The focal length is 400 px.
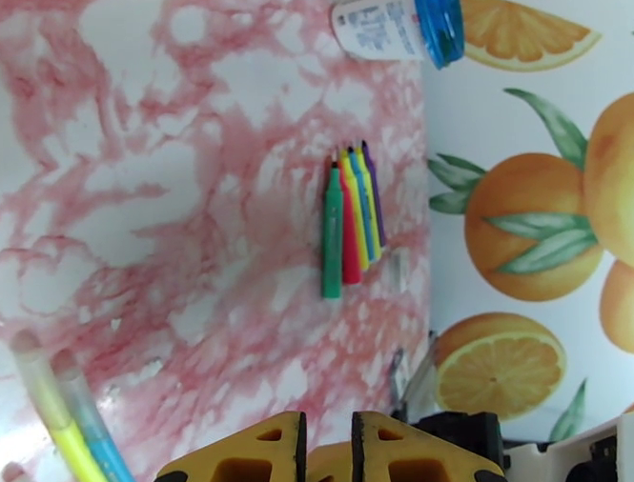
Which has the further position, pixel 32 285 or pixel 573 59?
pixel 573 59

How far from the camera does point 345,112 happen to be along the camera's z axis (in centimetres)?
37.6

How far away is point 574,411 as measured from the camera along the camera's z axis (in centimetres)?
65.1

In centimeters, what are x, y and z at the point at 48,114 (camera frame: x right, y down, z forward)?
(-11.8, -5.4, 13.9)

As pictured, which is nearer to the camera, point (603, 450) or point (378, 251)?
point (603, 450)

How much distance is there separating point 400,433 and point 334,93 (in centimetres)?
32.8

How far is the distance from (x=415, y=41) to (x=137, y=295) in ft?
0.970

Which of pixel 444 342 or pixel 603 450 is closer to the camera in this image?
pixel 603 450

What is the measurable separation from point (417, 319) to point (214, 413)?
0.449m

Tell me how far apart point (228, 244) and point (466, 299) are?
58.7 cm

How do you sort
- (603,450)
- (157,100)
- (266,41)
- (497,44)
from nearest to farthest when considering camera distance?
(603,450) < (157,100) < (266,41) < (497,44)

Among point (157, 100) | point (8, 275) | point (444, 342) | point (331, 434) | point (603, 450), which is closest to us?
point (603, 450)

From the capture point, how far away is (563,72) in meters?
0.523

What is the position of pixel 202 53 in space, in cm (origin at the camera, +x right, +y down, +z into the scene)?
(-6.9, -11.0, 21.5)

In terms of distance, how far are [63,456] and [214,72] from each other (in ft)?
0.762

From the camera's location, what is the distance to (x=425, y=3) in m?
0.280

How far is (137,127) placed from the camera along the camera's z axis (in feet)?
0.605

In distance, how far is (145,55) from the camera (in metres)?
0.180

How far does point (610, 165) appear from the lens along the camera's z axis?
521 mm

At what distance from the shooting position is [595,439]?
90 mm

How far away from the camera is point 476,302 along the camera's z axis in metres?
0.713

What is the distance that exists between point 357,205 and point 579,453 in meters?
0.303

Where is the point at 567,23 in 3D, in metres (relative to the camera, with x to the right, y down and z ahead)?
(0.412, -0.357, 0.489)
